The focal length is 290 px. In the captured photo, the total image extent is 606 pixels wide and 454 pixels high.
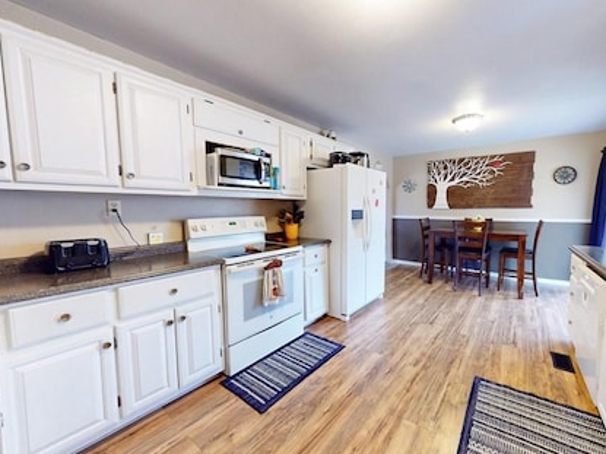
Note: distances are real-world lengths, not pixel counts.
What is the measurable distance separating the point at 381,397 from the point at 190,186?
1.92 m

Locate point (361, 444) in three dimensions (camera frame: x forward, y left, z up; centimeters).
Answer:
(145, -33, -112)

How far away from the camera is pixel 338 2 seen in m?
1.41

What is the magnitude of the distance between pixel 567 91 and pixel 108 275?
354cm

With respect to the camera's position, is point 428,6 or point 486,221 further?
point 486,221

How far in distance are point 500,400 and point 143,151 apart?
2694 millimetres

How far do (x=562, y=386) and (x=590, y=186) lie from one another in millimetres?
3131

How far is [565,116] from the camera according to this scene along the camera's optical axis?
2.60 metres

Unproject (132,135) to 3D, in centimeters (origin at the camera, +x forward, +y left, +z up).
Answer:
(194, 97, 55)

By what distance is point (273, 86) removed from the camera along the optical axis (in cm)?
250

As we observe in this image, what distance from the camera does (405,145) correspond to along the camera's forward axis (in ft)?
14.1

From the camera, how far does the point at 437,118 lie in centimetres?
295

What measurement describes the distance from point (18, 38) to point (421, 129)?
3.35m

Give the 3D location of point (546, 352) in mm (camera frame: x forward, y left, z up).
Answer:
(1974, -1995, -1021)

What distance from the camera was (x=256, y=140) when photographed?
8.29ft

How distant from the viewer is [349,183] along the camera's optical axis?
2.76m

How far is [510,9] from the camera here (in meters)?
1.28

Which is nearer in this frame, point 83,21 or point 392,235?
point 83,21

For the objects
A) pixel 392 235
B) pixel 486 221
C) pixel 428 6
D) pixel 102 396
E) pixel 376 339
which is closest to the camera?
pixel 428 6

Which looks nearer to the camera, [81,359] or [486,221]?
[81,359]

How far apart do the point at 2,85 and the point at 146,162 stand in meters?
0.62

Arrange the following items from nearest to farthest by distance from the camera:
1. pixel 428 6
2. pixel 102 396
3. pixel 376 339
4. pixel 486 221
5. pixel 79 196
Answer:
pixel 428 6 → pixel 102 396 → pixel 79 196 → pixel 376 339 → pixel 486 221

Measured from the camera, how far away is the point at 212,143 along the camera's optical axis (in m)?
2.30
